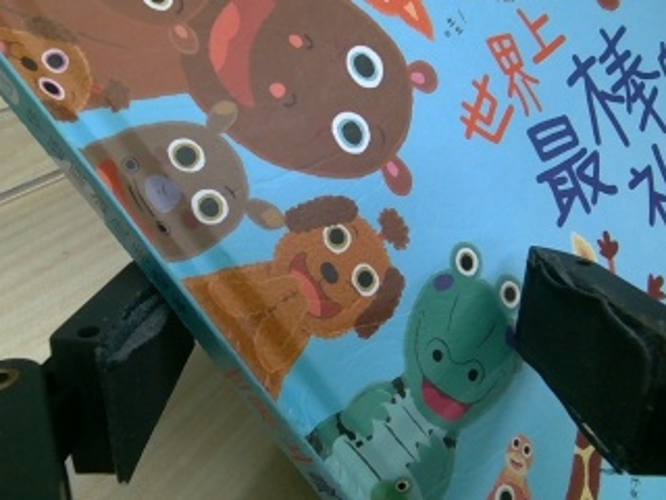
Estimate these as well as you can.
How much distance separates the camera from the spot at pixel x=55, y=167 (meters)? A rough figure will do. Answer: 0.18 meters
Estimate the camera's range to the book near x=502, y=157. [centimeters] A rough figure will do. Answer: 11 centimeters
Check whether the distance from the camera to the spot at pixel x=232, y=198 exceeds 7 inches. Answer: Nope
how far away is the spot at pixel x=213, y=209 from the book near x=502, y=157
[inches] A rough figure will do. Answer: 3 inches
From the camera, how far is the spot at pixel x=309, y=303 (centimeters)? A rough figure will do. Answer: 8 centimeters
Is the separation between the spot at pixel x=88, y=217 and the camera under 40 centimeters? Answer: Yep
